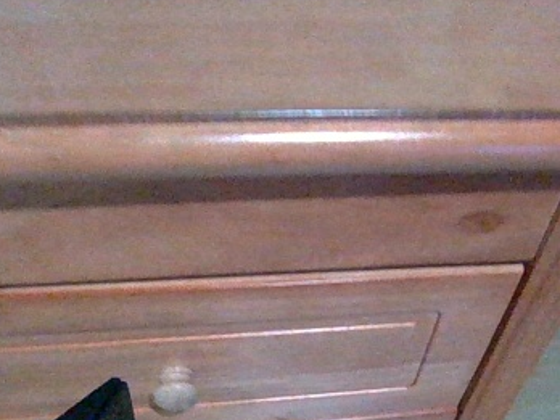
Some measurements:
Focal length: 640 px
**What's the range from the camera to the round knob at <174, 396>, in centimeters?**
Roughly 35.4 centimeters.

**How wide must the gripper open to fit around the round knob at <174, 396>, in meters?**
Roughly 0.023 meters.

